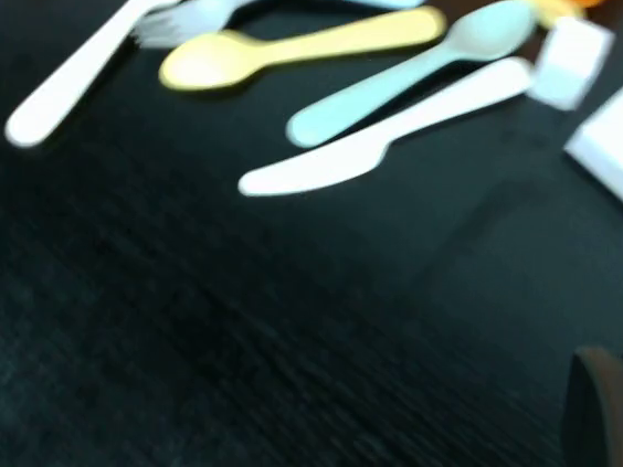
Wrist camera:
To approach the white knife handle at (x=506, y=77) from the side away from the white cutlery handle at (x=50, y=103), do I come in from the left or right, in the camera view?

right

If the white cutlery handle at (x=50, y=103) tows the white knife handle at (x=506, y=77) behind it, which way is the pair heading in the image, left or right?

left

